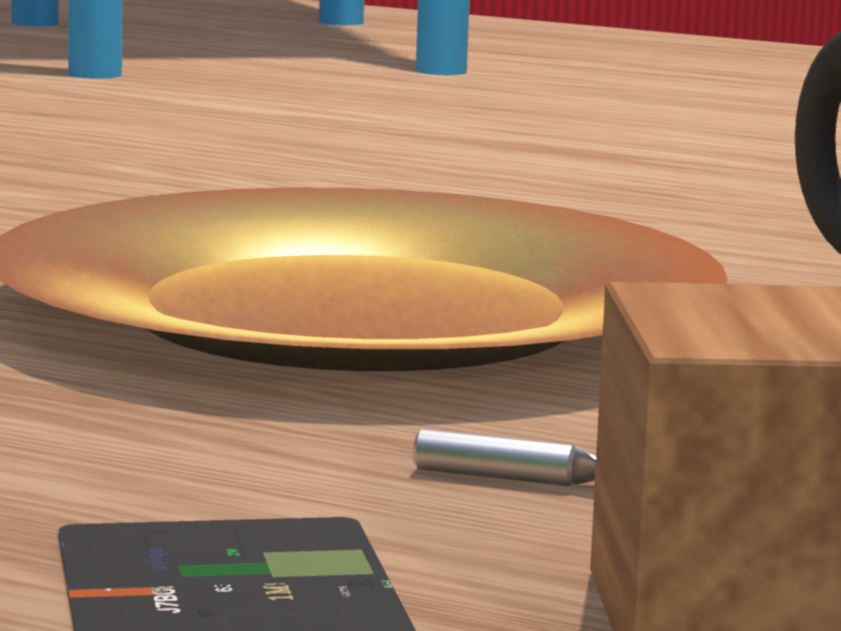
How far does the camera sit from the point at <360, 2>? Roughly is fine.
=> 1165 mm
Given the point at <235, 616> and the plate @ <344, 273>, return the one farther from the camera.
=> The plate @ <344, 273>
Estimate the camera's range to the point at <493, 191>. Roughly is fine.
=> 783 mm
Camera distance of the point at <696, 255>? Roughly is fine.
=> 635 mm
